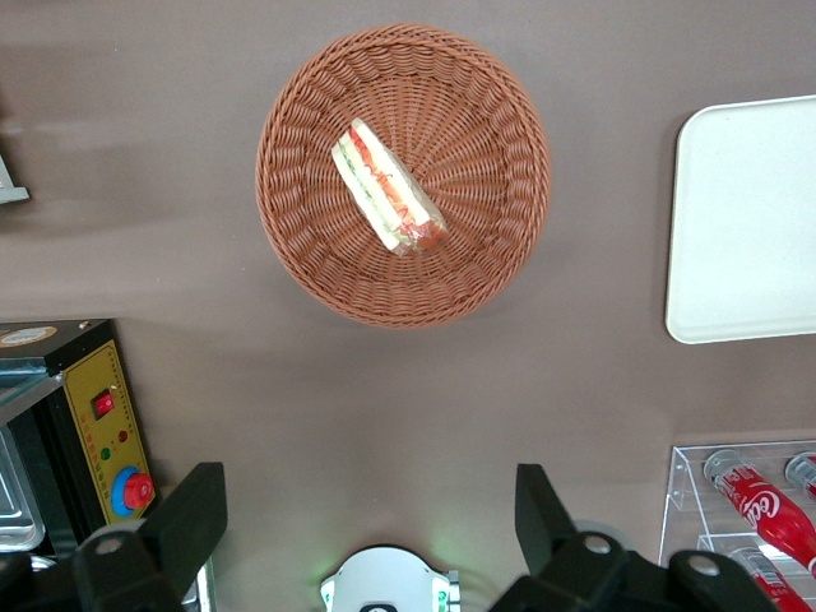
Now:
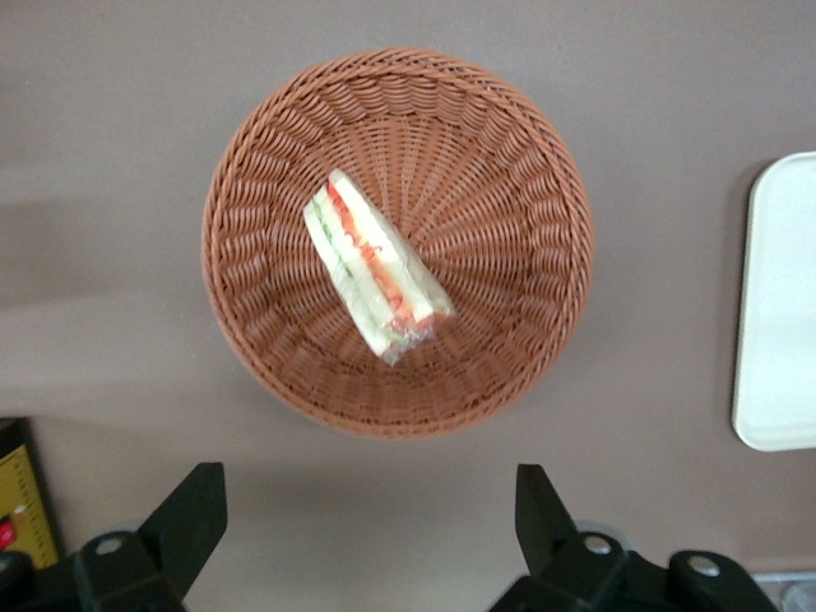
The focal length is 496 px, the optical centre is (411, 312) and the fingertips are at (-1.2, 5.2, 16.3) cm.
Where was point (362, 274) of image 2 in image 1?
[378, 194]
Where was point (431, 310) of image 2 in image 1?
[428, 218]
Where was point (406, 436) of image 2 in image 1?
[409, 325]
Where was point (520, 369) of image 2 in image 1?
[497, 273]
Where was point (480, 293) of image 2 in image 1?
[466, 217]
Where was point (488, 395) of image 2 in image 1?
[472, 294]
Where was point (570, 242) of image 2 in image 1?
[534, 174]
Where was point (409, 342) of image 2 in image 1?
[413, 242]
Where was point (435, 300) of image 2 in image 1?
[432, 214]
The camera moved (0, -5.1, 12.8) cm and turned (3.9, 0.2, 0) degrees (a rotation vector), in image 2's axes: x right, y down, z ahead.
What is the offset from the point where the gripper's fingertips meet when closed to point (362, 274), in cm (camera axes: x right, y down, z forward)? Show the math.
Same point in image 1: (378, 194)
Lens distortion: small
With the camera's turn undone = (378, 194) rotated by (-3.9, -0.2, 0) degrees = (377, 229)
Shift in y = 229 - 274 = -45 px
Pixels from centre = 229 - 312 = -83 px
Depth = (focal length * move down - pixels from centre * move ahead) / shift = (496 * (-5.1) - (-83) * 12.8) / (-45) = (-2529.6 - (-1062.4)) / (-45) = -1467.2 / (-45) = 32.6 cm
Right of the camera = (x - centre x) * depth / focal length = (362 - 411) * 32.6 / 496 = -3.2 cm
Down from the camera = (y - centre y) * depth / focal length = (274 - 312) * 32.6 / 496 = -2.5 cm
From the fingertips = (right, down, depth) - fingertips = (-3.2, -2.5, 32.6) - (-1.2, 5.2, 16.3) = (-2.0, -7.7, 16.3) cm
Would the fingertips close on that exact spot? no
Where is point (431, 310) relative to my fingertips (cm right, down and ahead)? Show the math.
Same point in image 1: (428, 218)
Lens distortion: small
With the camera's turn undone = (428, 218) rotated by (-3.9, -0.2, 0) degrees = (426, 253)
Shift in y = 253 - 310 = -57 px
Pixels from centre = 253 - 312 = -59 px
Depth = (focal length * move down - pixels from centre * move ahead) / shift = (496 * (-5.1) - (-59) * 12.8) / (-57) = (-2529.6 - (-755.2)) / (-57) = -1774.4 / (-57) = 31.1 cm
Right of the camera = (x - centre x) * depth / focal length = (431 - 411) * 31.1 / 496 = 1.3 cm
Down from the camera = (y - centre y) * depth / focal length = (310 - 312) * 31.1 / 496 = -0.1 cm
From the fingertips = (right, down, depth) - fingertips = (1.3, -0.1, 31.1) - (-1.2, 5.2, 16.3) = (2.5, -5.3, 14.8) cm
Would the fingertips close on that exact spot? no
